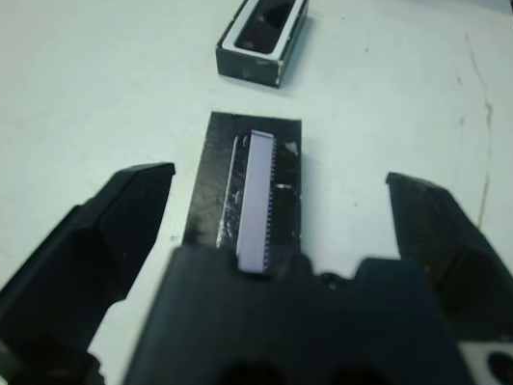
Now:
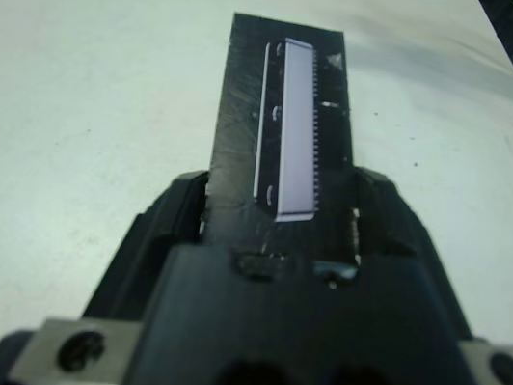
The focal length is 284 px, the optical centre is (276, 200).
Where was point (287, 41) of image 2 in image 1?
moved
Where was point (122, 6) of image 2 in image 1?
out of view
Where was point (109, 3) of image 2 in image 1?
out of view
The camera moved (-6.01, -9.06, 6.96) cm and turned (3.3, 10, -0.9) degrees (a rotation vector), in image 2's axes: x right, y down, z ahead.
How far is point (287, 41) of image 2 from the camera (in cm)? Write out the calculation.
Match in image 1: it moved, so can't triangulate
Depth ~ 15.2 cm
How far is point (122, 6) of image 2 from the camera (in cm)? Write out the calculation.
Match in image 1: out of view, so can't triangulate
Depth ~ 23.6 cm
